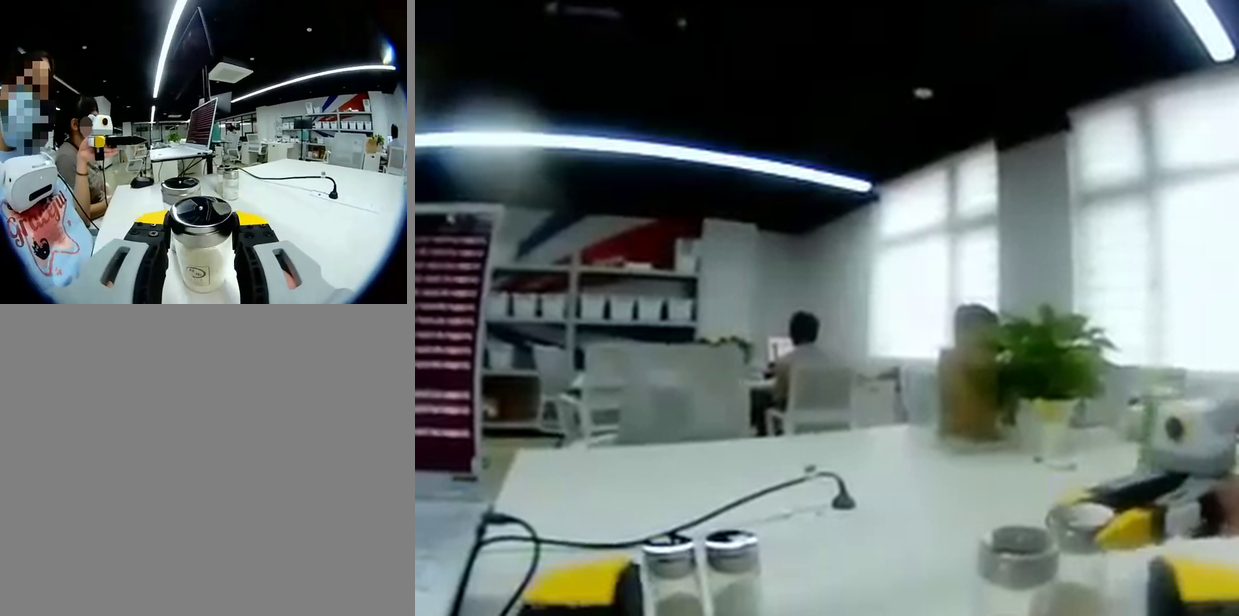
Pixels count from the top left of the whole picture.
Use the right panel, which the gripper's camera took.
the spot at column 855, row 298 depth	16.7ft.
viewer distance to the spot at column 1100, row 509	1.0ft.
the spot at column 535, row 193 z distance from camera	14.9ft.
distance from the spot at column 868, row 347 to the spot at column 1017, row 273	6.5ft.
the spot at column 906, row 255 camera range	14.4ft.
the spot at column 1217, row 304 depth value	6.2ft.
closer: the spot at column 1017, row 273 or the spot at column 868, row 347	The spot at column 1017, row 273.
